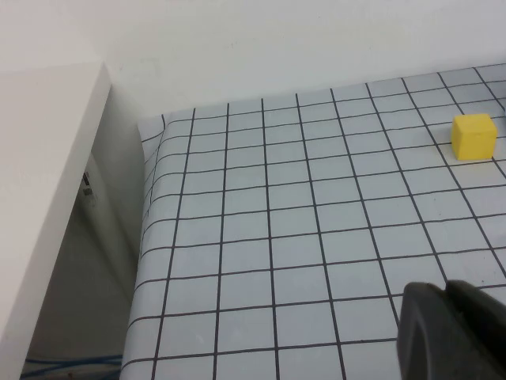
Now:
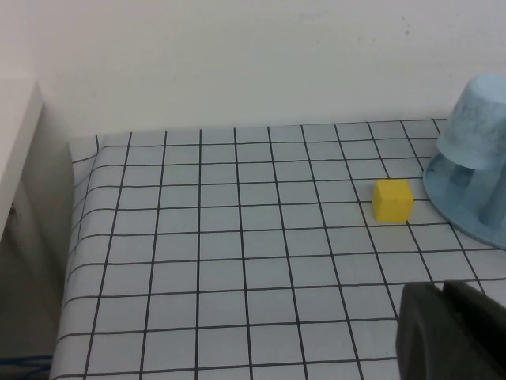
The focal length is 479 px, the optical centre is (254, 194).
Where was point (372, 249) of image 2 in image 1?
[456, 186]
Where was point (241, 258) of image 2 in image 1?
[313, 205]
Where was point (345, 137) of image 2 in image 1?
[414, 88]
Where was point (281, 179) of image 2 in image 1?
[349, 132]
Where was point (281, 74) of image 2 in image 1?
[340, 28]
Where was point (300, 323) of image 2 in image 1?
[382, 259]
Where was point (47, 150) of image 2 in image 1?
[118, 133]
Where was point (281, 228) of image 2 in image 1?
[352, 175]
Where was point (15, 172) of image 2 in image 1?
[88, 142]
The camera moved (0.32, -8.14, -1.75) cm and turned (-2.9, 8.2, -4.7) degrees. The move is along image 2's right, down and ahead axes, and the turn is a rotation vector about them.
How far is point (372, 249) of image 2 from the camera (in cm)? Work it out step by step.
Same point in image 1: (456, 186)
Lens distortion: small
With the camera's turn undone = (456, 186) rotated by (2.9, -8.2, 4.7) degrees = (381, 176)
Shift in y = 176 - 249 = -73 px
Pixels from centre = 176 - 194 = -18 px
Depth = (focal length · move down - pixels from centre · move ahead) / shift = (479 · (-8.14) - (-18) · (-1.75)) / (-73) = (-3899.06 - 31.5) / (-73) = -3930.56 / (-73) = 53.8 cm
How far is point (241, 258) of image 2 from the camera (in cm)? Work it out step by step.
Same point in image 1: (313, 205)
Lens distortion: small
With the camera's turn undone = (313, 205) rotated by (2.9, -8.2, 4.7) degrees = (244, 183)
Shift in y = 183 - 258 = -75 px
Pixels from centre = 183 - 194 = -11 px
Depth = (focal length · move down - pixels from centre · move ahead) / shift = (479 · (-8.14) - (-11) · (-1.75)) / (-75) = (-3899.06 - 19.25) / (-75) = -3918.31 / (-75) = 52.2 cm
